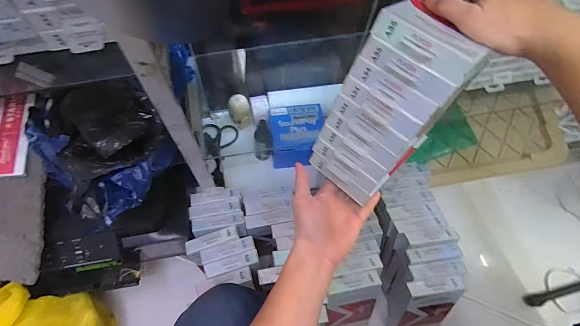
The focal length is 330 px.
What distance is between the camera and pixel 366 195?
0.46 meters

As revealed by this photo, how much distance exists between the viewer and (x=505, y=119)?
0.86 metres

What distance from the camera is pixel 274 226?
0.63 metres

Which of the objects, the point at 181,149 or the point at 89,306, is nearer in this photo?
the point at 181,149

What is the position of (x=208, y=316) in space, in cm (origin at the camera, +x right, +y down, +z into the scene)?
(-11.2, 20.9, 43.4)

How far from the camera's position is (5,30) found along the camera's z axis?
31.3 centimetres

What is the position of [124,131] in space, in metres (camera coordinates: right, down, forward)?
(-0.207, -0.039, 0.393)

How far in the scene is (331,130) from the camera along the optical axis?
442 millimetres

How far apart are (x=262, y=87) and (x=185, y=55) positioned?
262 mm

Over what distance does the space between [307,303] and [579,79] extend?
333 mm

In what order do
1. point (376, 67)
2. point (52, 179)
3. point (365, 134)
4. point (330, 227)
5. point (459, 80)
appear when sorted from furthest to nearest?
point (52, 179) > point (330, 227) > point (365, 134) > point (376, 67) > point (459, 80)

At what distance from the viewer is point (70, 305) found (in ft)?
1.96

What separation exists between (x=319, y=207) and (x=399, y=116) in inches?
6.42

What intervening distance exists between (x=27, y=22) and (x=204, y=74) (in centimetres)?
52.7

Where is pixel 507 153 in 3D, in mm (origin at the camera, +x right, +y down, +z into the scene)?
(534, -23, 849)

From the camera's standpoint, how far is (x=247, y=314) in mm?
431

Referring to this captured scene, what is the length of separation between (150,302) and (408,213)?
1.999 ft

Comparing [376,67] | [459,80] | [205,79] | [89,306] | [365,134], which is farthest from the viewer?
[205,79]

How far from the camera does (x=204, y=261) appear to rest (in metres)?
0.60

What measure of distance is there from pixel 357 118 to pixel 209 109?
567 millimetres

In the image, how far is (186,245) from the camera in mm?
605

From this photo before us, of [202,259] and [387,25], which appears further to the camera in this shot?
[202,259]

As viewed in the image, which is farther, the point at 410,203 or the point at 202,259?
the point at 410,203
